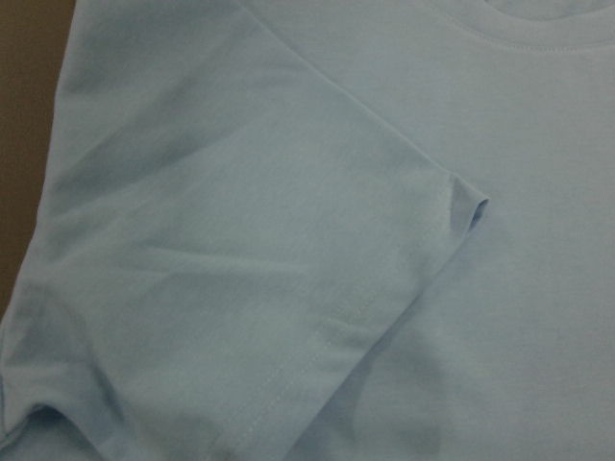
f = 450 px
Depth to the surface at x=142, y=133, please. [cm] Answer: Approx. 19.4 cm.
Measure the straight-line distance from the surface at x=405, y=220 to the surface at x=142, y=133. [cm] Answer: Approx. 12.0 cm.
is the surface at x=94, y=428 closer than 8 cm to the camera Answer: No.
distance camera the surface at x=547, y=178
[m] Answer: Approx. 0.199 m.
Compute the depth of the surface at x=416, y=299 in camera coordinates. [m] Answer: Approx. 0.181 m.
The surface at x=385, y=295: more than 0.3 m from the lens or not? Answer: No.
